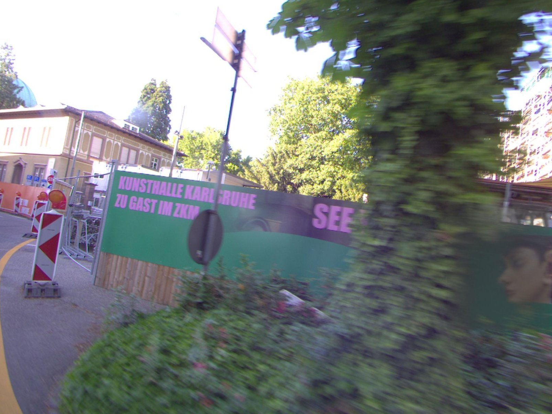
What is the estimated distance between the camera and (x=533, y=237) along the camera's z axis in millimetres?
4196

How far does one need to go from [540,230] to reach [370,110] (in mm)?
3613

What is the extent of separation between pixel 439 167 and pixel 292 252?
333cm

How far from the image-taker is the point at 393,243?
2004mm

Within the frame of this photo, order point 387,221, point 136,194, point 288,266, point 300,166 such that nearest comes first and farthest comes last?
point 387,221 → point 288,266 → point 136,194 → point 300,166

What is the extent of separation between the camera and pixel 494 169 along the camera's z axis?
1784mm

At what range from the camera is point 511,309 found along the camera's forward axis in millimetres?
4165

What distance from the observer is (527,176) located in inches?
83.8

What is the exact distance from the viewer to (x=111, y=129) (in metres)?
40.4

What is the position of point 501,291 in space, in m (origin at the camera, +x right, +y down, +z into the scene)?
(2.87, 1.03, 4.22)

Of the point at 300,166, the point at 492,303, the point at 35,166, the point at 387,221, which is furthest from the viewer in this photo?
the point at 35,166

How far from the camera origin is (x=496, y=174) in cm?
178

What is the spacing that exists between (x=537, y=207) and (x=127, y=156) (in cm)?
4378

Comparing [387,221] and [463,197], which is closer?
[463,197]

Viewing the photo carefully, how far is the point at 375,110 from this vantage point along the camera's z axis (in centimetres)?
207

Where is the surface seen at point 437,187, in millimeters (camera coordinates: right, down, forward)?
(951, -112, 1973)

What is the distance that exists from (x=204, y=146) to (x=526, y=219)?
2553 inches

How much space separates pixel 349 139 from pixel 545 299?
369 centimetres

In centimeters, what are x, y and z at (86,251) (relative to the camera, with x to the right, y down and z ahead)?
(-560, 129, 1026)

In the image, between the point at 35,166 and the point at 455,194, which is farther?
the point at 35,166

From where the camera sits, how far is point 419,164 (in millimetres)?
2055

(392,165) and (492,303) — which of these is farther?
(492,303)

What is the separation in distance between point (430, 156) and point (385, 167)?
266 millimetres
